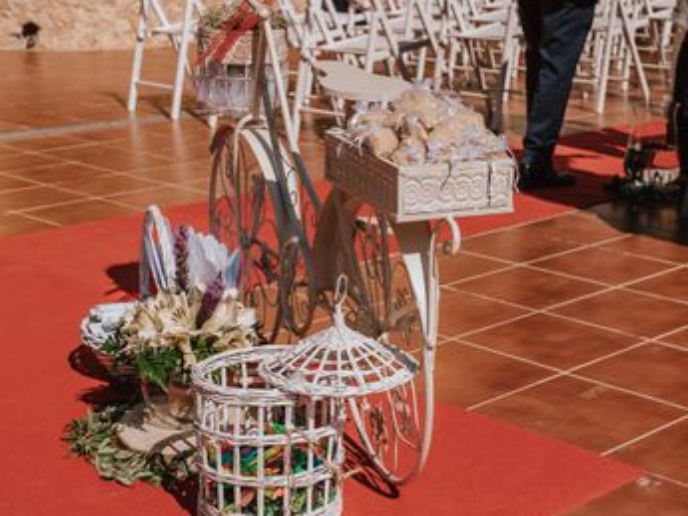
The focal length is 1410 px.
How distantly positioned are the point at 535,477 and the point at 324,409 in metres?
0.56

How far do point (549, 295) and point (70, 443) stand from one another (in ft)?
5.95

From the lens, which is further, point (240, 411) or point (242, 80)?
point (242, 80)

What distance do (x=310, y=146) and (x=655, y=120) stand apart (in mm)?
2224

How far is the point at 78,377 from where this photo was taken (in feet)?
12.3

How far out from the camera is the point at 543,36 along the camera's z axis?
5981 millimetres

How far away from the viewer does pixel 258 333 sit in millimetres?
3521

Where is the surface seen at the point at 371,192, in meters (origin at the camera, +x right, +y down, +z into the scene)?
(0.06, -0.13, 2.87)

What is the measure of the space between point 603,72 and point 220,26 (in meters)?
5.15

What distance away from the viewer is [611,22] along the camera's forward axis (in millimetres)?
8443

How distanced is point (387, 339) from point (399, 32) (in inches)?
243

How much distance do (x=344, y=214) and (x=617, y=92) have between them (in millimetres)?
6377

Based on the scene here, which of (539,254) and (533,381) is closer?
(533,381)

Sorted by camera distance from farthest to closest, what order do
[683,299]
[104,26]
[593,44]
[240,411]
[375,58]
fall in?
[104,26], [593,44], [375,58], [683,299], [240,411]

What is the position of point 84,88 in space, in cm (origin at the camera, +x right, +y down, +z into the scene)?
(-174, -114, 942)

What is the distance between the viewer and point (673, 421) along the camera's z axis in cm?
344

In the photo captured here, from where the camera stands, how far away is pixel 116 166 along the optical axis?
22.1ft

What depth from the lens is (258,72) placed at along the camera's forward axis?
343 centimetres

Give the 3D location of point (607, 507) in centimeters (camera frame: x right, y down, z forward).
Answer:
(55, 52, 296)

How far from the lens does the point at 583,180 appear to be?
20.8 ft

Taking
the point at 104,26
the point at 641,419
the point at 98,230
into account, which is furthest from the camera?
the point at 104,26

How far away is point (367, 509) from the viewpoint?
2969mm

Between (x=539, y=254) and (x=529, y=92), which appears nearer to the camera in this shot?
(x=539, y=254)
